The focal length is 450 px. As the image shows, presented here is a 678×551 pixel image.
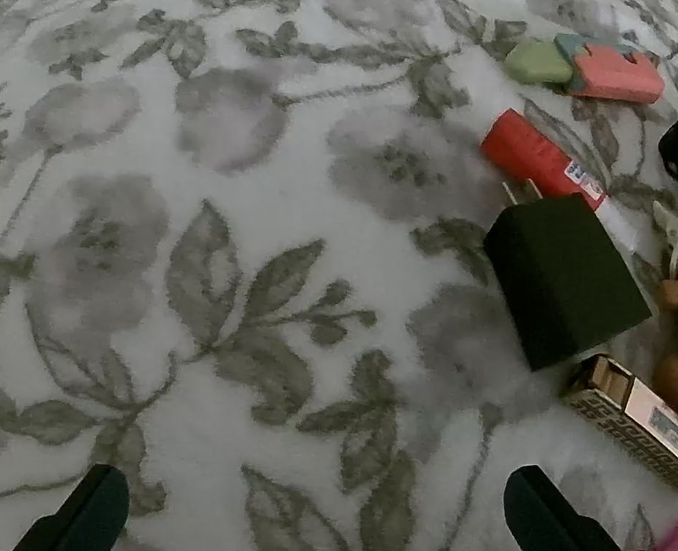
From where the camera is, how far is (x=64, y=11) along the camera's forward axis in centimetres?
21.4

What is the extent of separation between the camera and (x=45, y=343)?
0.445 feet

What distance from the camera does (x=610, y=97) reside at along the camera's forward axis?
194 mm

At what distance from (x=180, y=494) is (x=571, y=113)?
9.29 inches

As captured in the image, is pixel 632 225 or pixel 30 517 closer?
pixel 30 517

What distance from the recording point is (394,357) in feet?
0.466

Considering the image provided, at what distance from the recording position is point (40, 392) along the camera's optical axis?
0.129 metres

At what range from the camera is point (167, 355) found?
138 millimetres

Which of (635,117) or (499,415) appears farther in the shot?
(635,117)

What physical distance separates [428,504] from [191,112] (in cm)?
17.7

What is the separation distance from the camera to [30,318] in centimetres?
13.9

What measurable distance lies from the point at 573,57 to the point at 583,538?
213 mm

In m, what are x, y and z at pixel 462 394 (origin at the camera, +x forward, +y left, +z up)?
(0.138, -0.041, -0.038)

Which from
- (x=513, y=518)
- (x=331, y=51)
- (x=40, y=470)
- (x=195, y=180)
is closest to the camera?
(x=513, y=518)

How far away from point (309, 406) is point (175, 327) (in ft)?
0.170

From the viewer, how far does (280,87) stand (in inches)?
7.20

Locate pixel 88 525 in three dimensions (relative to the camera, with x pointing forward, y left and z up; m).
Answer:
(0.074, 0.054, -0.052)

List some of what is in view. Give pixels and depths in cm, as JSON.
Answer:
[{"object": "charger", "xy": [563, 278], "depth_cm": 12.7}, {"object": "flowered blanket", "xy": [185, 221], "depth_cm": 15.6}]
